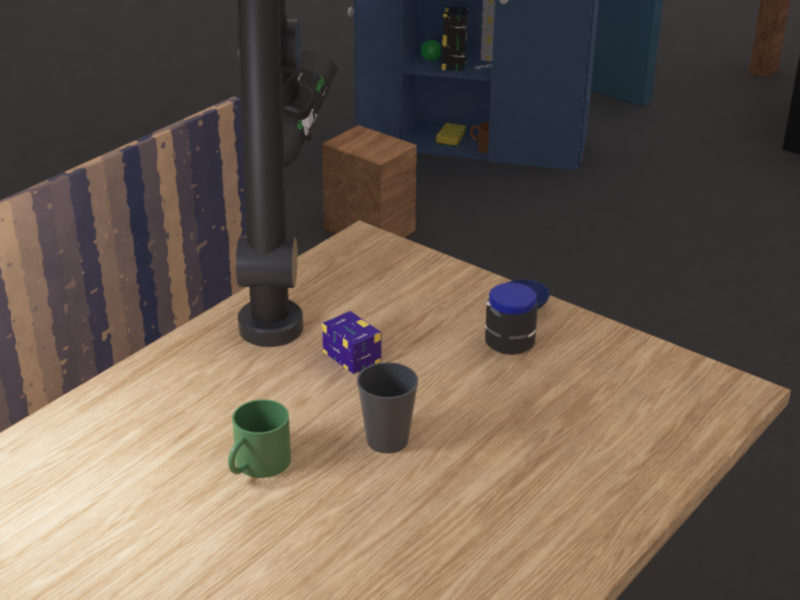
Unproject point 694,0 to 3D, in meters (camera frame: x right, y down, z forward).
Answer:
(1.251, -1.272, 5.446)

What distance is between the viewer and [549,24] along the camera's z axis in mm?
3845

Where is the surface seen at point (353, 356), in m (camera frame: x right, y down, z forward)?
(-0.074, 0.090, 2.046)

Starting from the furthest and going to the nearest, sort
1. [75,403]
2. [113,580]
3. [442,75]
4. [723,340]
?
[442,75], [723,340], [75,403], [113,580]

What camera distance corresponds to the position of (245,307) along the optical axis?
2167mm

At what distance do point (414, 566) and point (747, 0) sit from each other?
4.340 m

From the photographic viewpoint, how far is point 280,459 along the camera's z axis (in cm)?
184.6

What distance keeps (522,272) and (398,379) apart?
169.4 cm

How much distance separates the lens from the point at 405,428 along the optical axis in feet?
6.168

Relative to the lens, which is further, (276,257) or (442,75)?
(442,75)

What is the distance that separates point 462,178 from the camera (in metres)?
4.034

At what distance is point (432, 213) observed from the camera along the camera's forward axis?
3839 mm

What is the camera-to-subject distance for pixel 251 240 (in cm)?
206.0

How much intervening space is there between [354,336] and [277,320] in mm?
152

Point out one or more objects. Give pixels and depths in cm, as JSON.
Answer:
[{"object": "box", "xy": [352, 342], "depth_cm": 203.8}, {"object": "mug", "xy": [264, 446], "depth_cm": 181.9}]

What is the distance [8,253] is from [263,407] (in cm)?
64.8

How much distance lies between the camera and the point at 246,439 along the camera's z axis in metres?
1.816

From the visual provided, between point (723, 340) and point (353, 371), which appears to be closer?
point (353, 371)
